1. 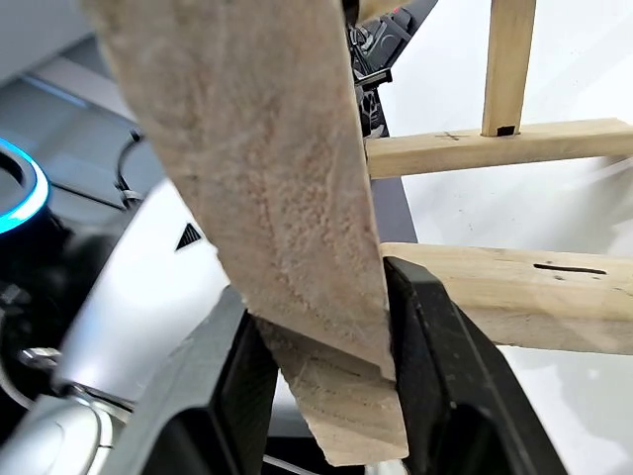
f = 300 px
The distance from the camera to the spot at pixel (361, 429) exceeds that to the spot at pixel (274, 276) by 0.032m.
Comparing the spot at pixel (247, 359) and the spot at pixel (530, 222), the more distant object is the spot at pixel (530, 222).
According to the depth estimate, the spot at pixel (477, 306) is 0.108m from the camera.
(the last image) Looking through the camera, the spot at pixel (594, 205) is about 0.256m away.
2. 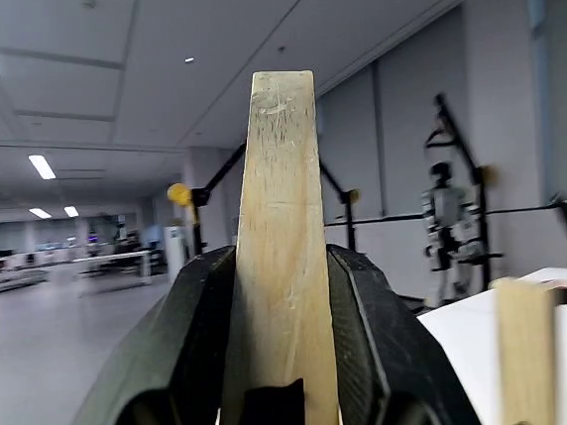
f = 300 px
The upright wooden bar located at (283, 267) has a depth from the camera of 0.087m.
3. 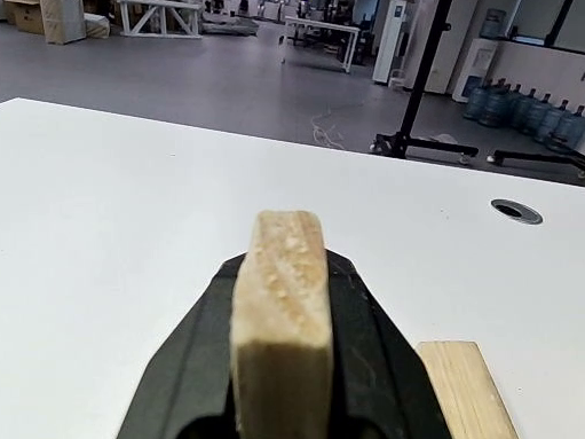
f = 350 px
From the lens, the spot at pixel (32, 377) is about 0.172m away.
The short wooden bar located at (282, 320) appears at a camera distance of 0.056m.
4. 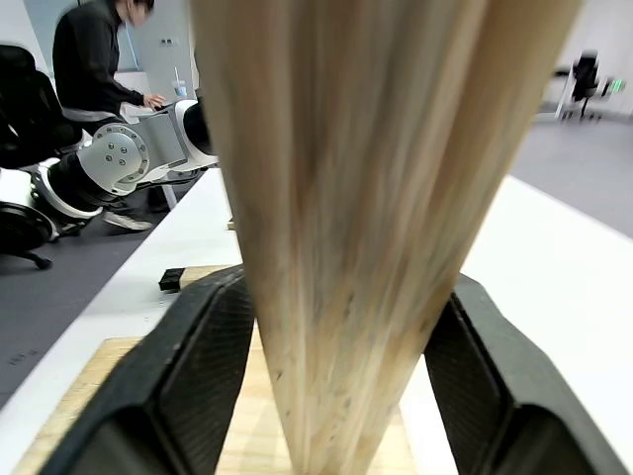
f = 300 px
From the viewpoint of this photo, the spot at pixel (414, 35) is 0.039m away.
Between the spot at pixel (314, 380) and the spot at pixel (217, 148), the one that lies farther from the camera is the spot at pixel (314, 380).
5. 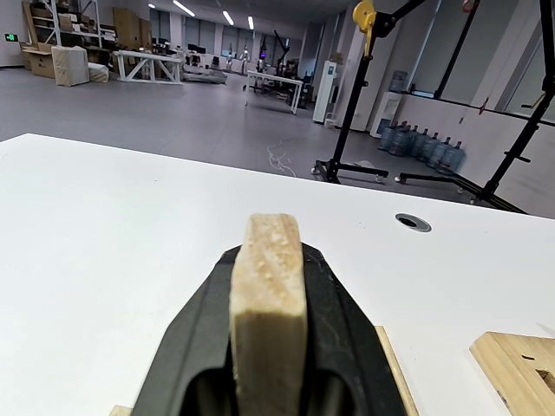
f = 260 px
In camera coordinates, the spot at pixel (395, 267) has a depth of 0.329m.
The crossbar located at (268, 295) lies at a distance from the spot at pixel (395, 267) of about 0.312m.
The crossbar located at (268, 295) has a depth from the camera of 0.057m.
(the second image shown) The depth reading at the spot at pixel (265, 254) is 0.089m.
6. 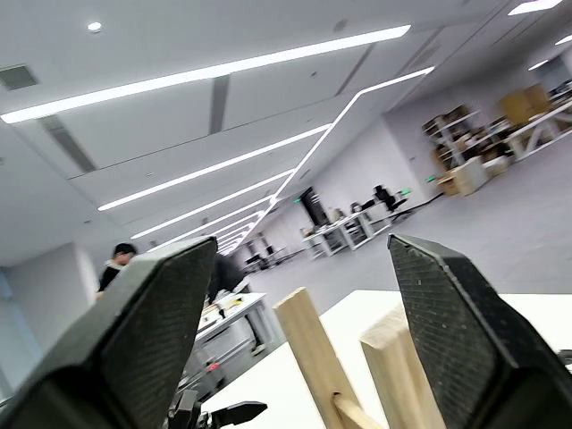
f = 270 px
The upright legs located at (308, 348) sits 0.249m from the camera.
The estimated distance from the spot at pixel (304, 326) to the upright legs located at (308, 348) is 0.019m.
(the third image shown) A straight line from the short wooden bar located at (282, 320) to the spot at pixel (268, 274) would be 0.011m long.
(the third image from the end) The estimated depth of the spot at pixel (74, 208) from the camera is 0.305m.
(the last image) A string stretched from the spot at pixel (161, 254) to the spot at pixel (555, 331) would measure 0.501m.
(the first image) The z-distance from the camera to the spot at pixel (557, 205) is 0.283m.
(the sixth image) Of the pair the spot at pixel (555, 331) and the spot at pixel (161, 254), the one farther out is the spot at pixel (555, 331).
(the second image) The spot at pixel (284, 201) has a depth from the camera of 0.102m.
